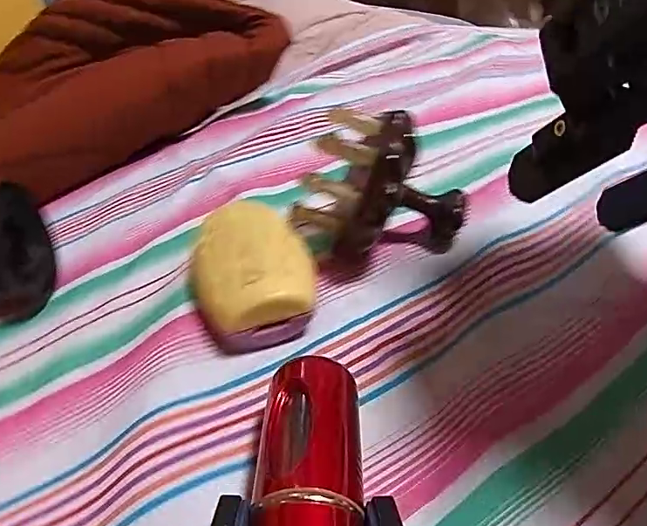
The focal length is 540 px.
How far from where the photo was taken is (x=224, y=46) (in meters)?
0.340

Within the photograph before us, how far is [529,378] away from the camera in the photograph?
5.97 inches

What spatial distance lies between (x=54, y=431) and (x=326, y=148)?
0.139 meters

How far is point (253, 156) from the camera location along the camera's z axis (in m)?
0.303

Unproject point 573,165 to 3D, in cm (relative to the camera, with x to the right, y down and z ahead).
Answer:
(7.6, -3.3, 15.1)

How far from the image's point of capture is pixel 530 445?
0.132 m

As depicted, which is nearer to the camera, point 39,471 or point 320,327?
point 39,471

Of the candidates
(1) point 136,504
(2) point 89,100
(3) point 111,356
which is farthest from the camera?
(2) point 89,100

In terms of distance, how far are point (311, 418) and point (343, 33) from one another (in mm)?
494

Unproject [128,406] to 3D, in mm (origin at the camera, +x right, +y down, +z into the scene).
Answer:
(-63, 45, 160)

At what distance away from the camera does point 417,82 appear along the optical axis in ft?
1.271

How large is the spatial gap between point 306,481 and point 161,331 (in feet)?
0.330

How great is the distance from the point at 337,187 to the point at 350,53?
12.75 inches

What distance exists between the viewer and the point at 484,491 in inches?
4.80

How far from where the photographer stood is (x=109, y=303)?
0.211 m

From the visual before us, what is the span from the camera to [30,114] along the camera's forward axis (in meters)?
0.302

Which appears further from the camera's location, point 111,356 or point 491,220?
point 491,220

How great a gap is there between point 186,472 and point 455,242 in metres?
0.138

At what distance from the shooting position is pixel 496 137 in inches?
11.78

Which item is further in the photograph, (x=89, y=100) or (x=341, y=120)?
(x=89, y=100)

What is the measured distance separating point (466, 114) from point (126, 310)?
24.2cm

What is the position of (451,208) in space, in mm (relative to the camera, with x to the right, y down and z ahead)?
(51, -23, 212)

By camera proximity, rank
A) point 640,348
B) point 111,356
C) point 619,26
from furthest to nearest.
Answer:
point 111,356, point 640,348, point 619,26
